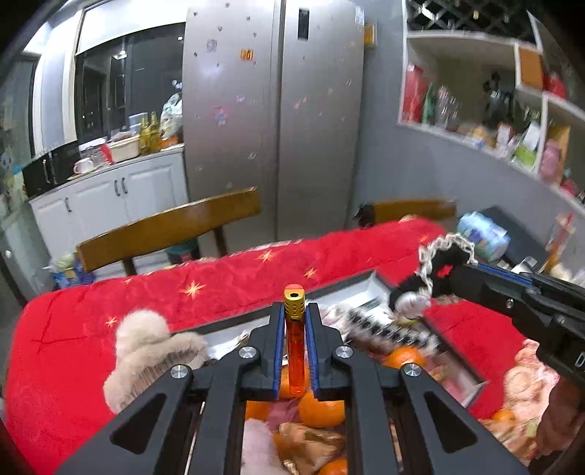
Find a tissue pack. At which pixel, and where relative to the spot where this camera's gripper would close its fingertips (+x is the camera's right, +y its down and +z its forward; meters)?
(482, 235), offset (0.456, -0.070, 0.266)

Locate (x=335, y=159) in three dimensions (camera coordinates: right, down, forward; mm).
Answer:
(225, -486, 1110)

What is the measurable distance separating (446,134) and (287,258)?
2.809 feet

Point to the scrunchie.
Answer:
[438,270]

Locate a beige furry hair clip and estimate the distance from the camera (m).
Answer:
(146, 346), 0.139 m

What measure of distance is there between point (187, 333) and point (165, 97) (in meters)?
1.719

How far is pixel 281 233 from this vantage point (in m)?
1.241

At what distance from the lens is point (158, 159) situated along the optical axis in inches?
42.86

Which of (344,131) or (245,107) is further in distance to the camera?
(344,131)

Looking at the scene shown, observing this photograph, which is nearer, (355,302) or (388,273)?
(355,302)

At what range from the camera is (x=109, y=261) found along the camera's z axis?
392 millimetres

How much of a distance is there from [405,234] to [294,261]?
248 mm

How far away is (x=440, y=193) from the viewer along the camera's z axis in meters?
0.781

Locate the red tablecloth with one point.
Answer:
[91, 365]

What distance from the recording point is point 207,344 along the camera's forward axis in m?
0.197

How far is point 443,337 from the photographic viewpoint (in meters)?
0.189

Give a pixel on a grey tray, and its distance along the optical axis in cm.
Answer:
[360, 292], 27.6 cm

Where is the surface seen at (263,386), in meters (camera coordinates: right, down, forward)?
(-0.010, 0.046, 0.065)

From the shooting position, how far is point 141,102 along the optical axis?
3.530ft

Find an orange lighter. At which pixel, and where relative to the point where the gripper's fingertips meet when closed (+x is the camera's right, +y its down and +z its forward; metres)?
(294,350), offset (0.001, 0.022, -0.013)

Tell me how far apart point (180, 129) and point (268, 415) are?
154.7 cm

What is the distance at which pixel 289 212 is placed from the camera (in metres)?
1.183
